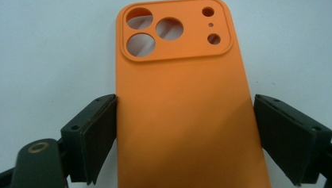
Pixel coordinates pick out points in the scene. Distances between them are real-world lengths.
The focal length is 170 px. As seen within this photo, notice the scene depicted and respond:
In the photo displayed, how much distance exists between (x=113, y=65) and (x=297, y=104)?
120 millimetres

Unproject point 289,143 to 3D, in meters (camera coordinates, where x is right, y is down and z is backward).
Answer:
(0.048, 0.019, -0.066)

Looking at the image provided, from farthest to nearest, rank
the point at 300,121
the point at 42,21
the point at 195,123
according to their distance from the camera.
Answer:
1. the point at 42,21
2. the point at 195,123
3. the point at 300,121

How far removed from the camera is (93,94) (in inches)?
4.46

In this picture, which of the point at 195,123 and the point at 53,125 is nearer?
the point at 195,123

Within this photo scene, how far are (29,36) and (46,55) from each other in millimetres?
23

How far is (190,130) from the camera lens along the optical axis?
82 mm

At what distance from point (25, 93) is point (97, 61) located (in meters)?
0.05

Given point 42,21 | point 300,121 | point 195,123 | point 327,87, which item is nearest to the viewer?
point 300,121

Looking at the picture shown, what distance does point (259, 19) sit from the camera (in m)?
0.12

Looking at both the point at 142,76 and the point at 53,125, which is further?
the point at 53,125

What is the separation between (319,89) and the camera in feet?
0.35

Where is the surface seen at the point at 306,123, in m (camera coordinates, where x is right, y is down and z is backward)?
(0.050, 0.011, -0.061)

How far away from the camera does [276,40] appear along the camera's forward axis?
0.379ft

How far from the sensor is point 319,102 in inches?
4.09

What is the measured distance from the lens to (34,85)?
0.384ft

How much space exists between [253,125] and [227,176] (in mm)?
27

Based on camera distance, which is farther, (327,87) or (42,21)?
(42,21)

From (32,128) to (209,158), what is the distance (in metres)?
0.11

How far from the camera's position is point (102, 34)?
0.407 ft

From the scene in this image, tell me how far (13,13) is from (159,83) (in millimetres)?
136

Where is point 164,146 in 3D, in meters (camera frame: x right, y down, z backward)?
(-0.001, 0.025, -0.081)

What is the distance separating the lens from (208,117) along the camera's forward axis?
8.4cm
